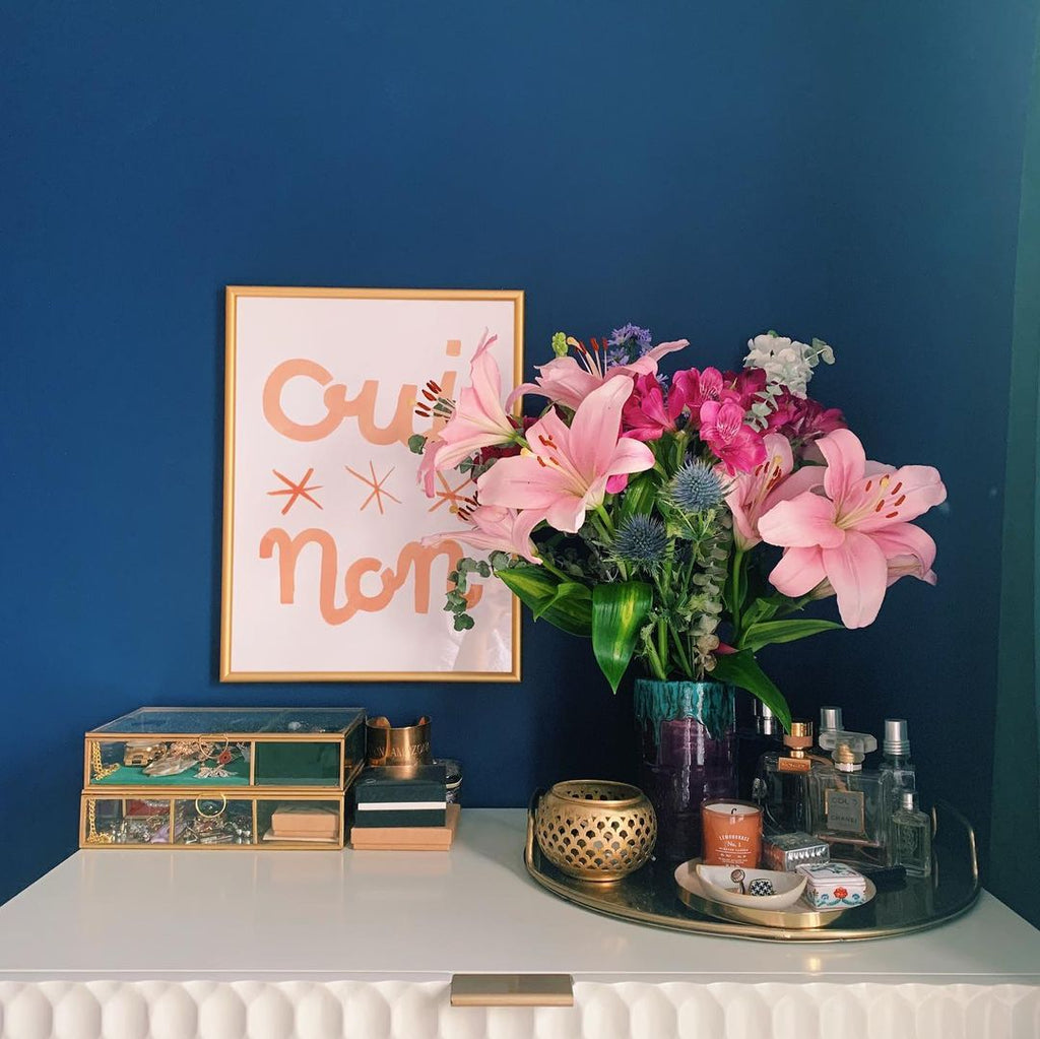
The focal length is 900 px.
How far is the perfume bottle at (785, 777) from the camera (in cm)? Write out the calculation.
Endpoints: (794, 722), (781, 833)
Real size ≈ 13.0 cm
Apparent size = √((794 − 781)² + (833 − 722)²) = 112 px
Distance = focal length × real size / apparent size = 900 × 13.0 / 112 = 104.5 cm
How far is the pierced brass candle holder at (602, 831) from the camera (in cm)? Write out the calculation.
Endpoints: (533, 831), (656, 831)
Real size ≈ 13.0 cm
Apparent size = 656 − 533 = 123 px
Distance = focal length × real size / apparent size = 900 × 13.0 / 123 = 95.1 cm
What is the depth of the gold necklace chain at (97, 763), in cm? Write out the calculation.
Endpoints: (100, 742), (100, 784)
Real size ≈ 5.0 cm
Apparent size = 784 − 742 = 42 px
Distance = focal length × real size / apparent size = 900 × 5.0 / 42 = 107.1 cm
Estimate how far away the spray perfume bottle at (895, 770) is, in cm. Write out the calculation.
Endpoints: (886, 719), (899, 805)
Real size ≈ 9.6 cm
Apparent size = √((899 − 886)² + (805 − 719)²) = 87 px
Distance = focal length × real size / apparent size = 900 × 9.6 / 87 = 99.3 cm
